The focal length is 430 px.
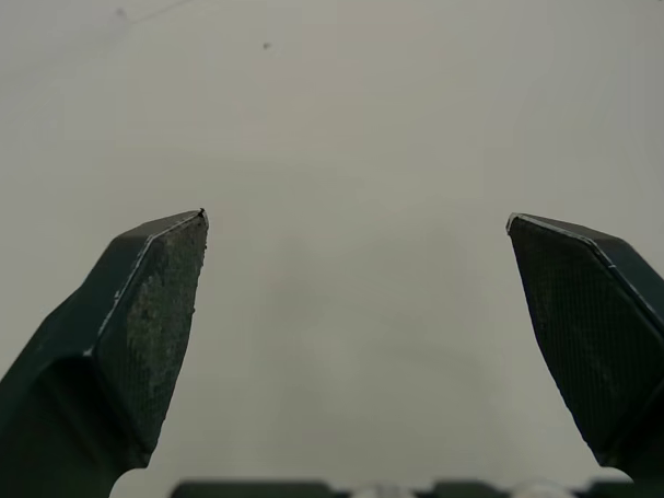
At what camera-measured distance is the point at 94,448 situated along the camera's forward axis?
2.37 inches

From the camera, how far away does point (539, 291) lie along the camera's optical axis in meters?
0.084

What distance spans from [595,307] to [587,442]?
0.022 m

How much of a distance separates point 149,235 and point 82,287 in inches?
0.53

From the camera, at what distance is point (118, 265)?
65 mm

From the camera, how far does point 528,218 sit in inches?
3.55

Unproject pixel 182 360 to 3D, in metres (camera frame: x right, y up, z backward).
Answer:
(-0.028, -0.021, -0.080)

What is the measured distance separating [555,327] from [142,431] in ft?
0.238

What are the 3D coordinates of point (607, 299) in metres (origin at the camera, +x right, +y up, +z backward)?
(0.042, -0.008, -0.064)

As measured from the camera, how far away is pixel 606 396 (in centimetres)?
6.4

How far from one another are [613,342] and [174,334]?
0.235ft

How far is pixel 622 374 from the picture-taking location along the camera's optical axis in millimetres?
62

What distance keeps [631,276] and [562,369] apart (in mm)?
22

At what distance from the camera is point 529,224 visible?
89mm

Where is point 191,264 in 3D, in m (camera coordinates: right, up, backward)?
(-0.029, -0.003, -0.089)

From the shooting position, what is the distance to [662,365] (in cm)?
5.5

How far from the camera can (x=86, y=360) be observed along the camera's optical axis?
5.4cm
